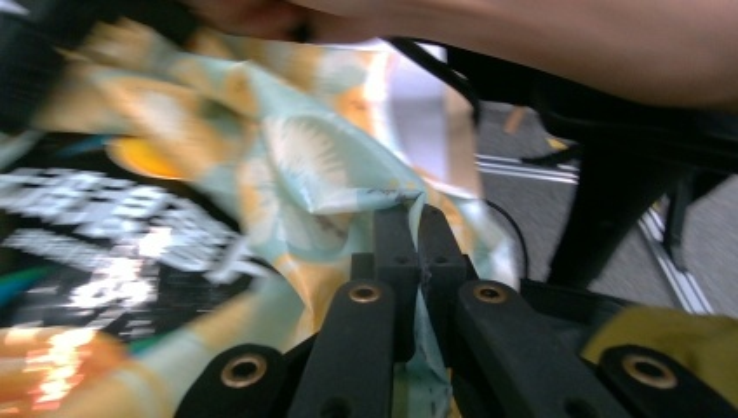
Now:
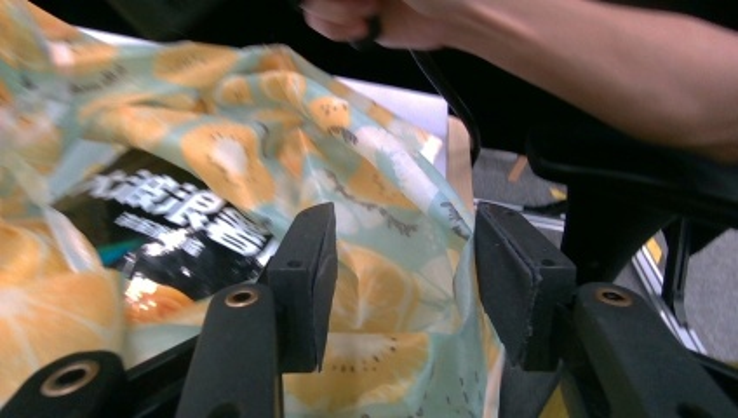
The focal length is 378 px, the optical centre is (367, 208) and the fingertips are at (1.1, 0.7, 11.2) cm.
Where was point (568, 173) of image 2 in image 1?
[583, 126]
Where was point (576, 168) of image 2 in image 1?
[592, 121]
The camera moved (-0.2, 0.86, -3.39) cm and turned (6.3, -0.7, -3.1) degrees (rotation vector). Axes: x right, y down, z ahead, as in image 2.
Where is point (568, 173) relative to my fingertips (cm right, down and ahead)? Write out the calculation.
Match in image 1: (583, 126)
Lens distortion: small
Without the rotation = (583, 126) rotated by (-6.3, 0.7, 3.1) degrees = (589, 180)
Shift in x = 589 − 568 = 21 px
Pixels from centre = 589 − 367 = 222 px
Depth = (focal length × move right − pixels from centre × move ahead) ÷ shift = (378 × (-0.2) − 222 × (-3.39)) ÷ 21 = (-75.6 − (-752.58)) ÷ 21 = 676.98 ÷ 21 = 32.2 cm
Right of the camera ≈ 17.3 cm
Down from the camera ≈ -3.0 cm
From the fingertips = (right, down, depth) − fingertips = (17.3, -3.0, 32.2) − (1.1, 0.7, 11.2) = (16.2, -3.7, 21.0) cm
Between the fingers? no
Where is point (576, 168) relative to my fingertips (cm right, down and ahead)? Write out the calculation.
Match in image 1: (592, 121)
Lens distortion: small
Without the rotation = (592, 121) rotated by (-6.3, 0.7, 3.1) degrees = (598, 176)
Shift in x = 598 − 576 = 22 px
Pixels from centre = 598 − 367 = 231 px
Depth = (focal length × move right − pixels from centre × move ahead) ÷ shift = (378 × (-0.2) − 231 × (-3.39)) ÷ 22 = (-75.6 − (-783.09)) ÷ 22 = 707.49 ÷ 22 = 32.2 cm
Right of the camera ≈ 18.1 cm
Down from the camera ≈ -3.4 cm
From the fingertips = (right, down, depth) − fingertips = (18.1, -3.4, 32.2) − (1.1, 0.7, 11.2) = (17.0, -4.1, 21.0) cm
Between the fingers? no
